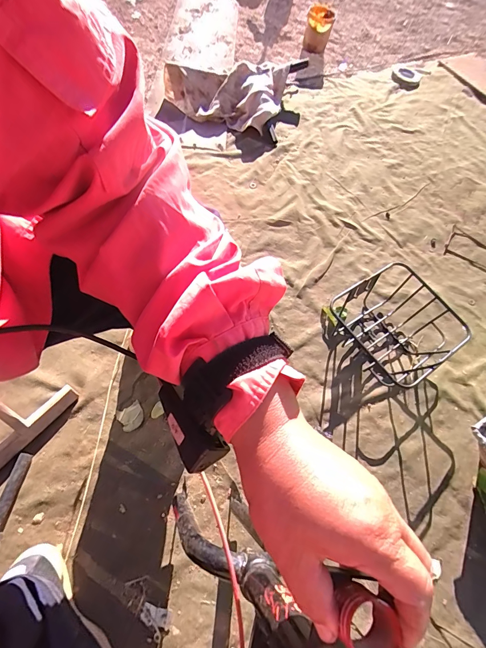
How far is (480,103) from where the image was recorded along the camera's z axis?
1154mm

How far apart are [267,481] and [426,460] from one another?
2.145 feet

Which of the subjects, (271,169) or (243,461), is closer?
(243,461)

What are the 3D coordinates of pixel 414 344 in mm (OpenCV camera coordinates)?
(421, 51, 823)

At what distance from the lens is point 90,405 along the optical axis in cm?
69.5

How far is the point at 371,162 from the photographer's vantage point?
1.09 m

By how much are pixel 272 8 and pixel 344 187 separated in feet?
4.04

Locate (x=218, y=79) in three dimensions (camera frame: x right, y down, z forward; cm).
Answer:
(-9.2, -90.6, 123.9)

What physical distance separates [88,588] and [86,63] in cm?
71.4

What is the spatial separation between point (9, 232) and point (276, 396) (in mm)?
277

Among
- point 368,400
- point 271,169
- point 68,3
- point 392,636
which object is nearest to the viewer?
point 68,3

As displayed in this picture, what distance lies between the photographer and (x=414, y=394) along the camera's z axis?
0.78m

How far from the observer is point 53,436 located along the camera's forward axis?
661mm

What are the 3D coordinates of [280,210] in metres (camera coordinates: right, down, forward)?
(0.113, -0.338, 1.001)

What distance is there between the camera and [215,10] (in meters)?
1.66

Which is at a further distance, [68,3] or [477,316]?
[477,316]

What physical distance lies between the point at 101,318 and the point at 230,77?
128.3 centimetres

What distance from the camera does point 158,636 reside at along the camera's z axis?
541 millimetres

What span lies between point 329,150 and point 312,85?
398mm

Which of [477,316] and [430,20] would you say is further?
[430,20]

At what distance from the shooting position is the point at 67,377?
0.72m

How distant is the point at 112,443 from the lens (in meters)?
0.67

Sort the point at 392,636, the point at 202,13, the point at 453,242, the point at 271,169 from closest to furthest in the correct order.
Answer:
the point at 392,636
the point at 453,242
the point at 271,169
the point at 202,13
